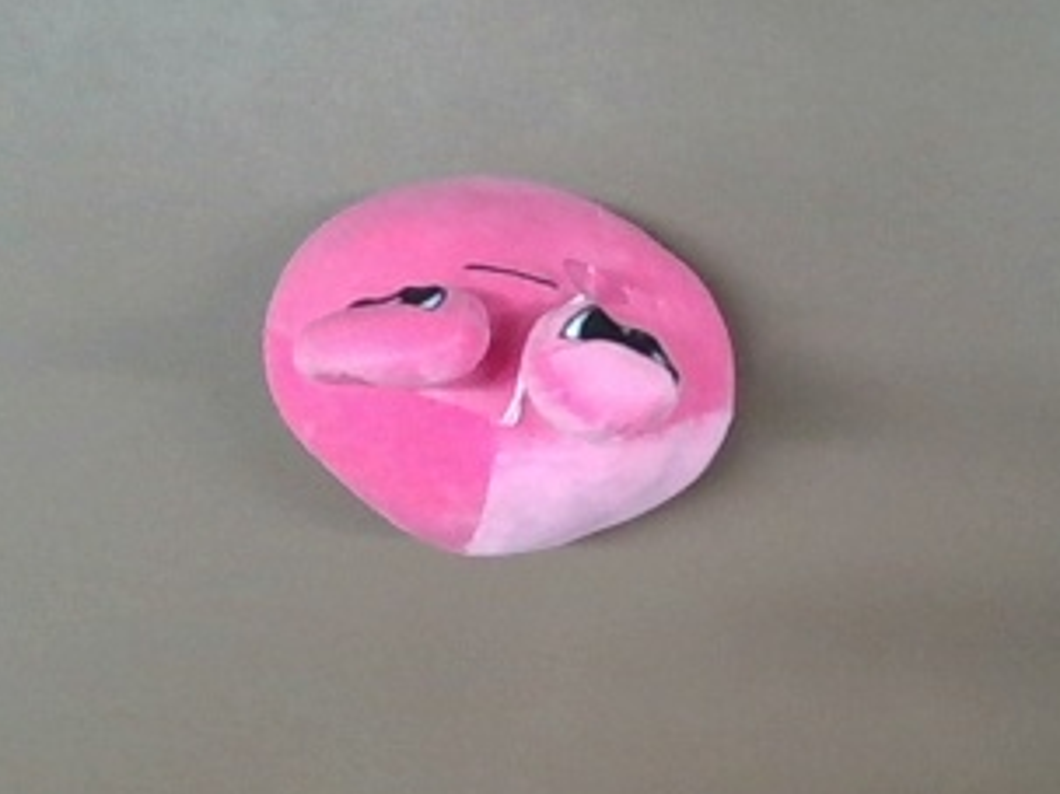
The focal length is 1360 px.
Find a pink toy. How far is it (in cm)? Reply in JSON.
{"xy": [491, 355], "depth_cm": 45.3}
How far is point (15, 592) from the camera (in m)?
0.648
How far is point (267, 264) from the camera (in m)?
0.603
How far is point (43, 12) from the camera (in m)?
0.581
